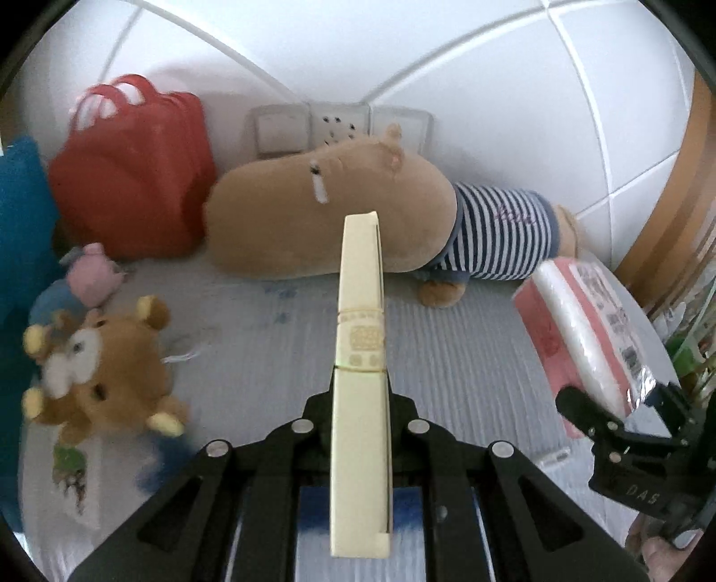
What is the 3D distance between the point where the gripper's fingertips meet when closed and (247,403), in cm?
15.2

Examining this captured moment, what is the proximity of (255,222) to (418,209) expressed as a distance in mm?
154

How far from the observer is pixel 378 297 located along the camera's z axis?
8.7 centimetres

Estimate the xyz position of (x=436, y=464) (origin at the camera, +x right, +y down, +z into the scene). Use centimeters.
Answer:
(2.1, 4.3, 6.1)

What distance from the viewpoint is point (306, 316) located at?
295 millimetres

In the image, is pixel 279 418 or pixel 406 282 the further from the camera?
pixel 406 282

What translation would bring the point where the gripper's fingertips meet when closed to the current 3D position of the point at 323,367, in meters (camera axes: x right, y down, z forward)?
(-0.032, 0.029, 0.128)

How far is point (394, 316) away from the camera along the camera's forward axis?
0.994 feet

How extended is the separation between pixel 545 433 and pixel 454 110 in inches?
16.85

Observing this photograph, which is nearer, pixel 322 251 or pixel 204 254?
pixel 322 251

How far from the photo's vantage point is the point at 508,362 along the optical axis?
0.271 metres

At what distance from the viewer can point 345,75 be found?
0.271 metres

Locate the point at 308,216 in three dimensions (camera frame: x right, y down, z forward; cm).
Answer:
(-4.4, -7.6, 23.7)

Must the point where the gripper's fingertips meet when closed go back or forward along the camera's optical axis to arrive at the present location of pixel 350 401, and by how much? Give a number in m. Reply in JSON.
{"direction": "back", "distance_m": 0.062}

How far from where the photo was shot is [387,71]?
267 millimetres

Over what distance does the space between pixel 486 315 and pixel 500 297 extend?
0.149ft

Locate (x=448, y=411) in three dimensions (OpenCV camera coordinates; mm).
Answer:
(87, 104, 236)

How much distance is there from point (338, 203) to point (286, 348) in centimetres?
15.0

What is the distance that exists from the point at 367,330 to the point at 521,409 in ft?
0.828

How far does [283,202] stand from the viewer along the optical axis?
0.236 meters

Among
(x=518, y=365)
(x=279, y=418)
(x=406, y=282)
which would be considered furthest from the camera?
(x=406, y=282)

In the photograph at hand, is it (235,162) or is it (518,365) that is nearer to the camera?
(518,365)

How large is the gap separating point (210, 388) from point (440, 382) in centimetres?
22.6

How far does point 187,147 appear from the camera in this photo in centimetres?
25.6

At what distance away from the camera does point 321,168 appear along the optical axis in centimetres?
23.2

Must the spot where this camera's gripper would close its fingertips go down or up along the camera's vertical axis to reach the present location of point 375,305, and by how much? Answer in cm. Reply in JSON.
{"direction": "up", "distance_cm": 3.4}

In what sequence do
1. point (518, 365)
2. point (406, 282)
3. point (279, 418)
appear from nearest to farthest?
point (279, 418)
point (518, 365)
point (406, 282)
